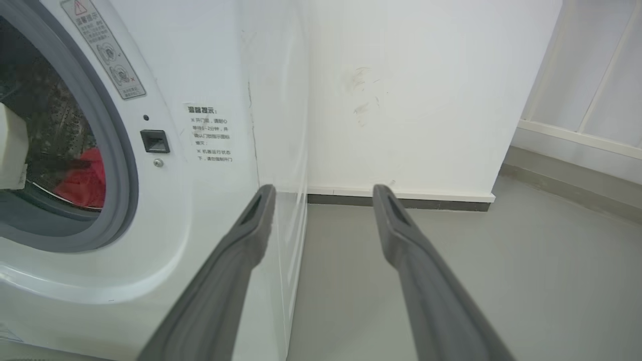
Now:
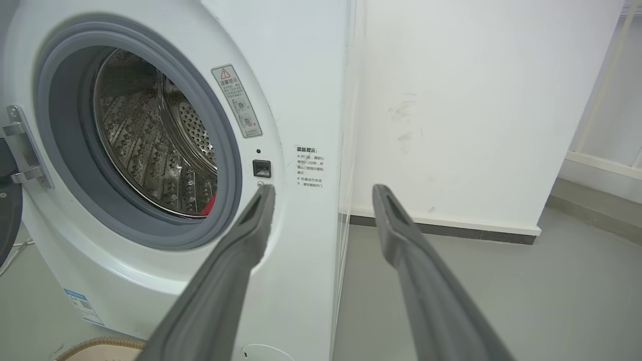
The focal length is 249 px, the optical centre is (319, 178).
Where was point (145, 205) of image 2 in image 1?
[44, 199]
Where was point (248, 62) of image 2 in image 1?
out of view
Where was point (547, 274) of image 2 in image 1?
[502, 239]
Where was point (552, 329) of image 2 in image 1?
[507, 293]
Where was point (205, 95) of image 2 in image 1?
[59, 41]
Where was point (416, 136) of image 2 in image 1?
[372, 106]
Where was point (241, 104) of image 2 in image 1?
[109, 51]
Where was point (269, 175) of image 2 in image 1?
[166, 150]
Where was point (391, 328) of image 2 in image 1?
[351, 308]
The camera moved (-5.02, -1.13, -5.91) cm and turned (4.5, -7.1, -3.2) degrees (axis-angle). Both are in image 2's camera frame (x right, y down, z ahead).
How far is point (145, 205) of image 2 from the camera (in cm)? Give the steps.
In image 1: (44, 199)
Lens distortion: too large to triangulate
Depth ~ 48.4 cm
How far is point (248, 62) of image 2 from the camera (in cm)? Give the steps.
In image 1: out of view, so can't triangulate
Depth ~ 23.9 cm
